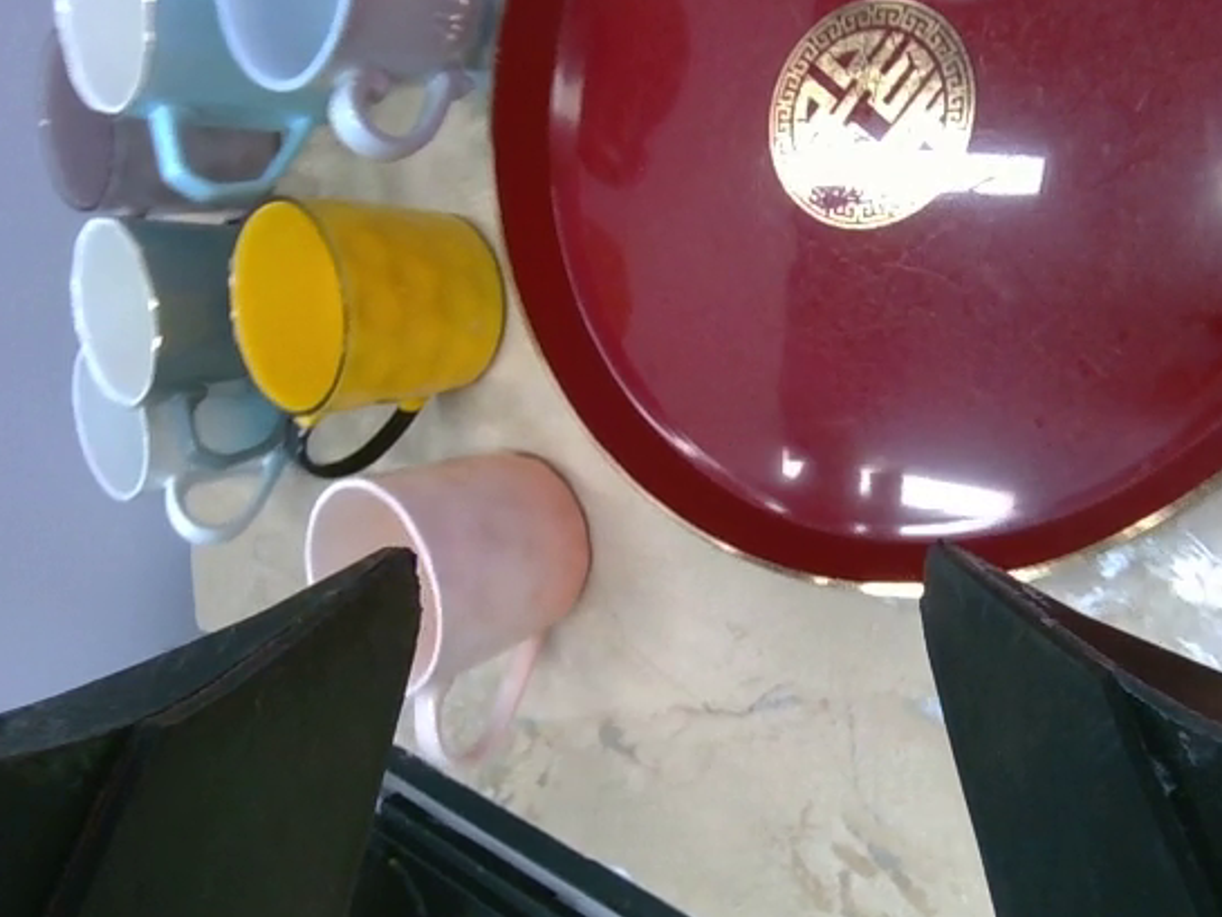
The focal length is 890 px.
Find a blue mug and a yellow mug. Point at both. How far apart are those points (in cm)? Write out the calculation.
Blue mug: pixel (135, 19), depth ≈ 33.9 cm
Yellow mug: pixel (366, 306), depth ≈ 33.1 cm
Difference across the image ≈ 14.7 cm
Depth difference = 33.9 - 33.1 = 0.8 cm
Total distance = √(difference across the image² + depth difference²) = √(14.7² + 0.8²) = 14.7 cm
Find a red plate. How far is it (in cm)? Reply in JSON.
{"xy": [929, 223], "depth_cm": 27.5}
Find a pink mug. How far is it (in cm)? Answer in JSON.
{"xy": [494, 525], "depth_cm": 34.8}
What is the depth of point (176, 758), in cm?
7.8
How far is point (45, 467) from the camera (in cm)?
58.0
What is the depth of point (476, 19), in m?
0.339
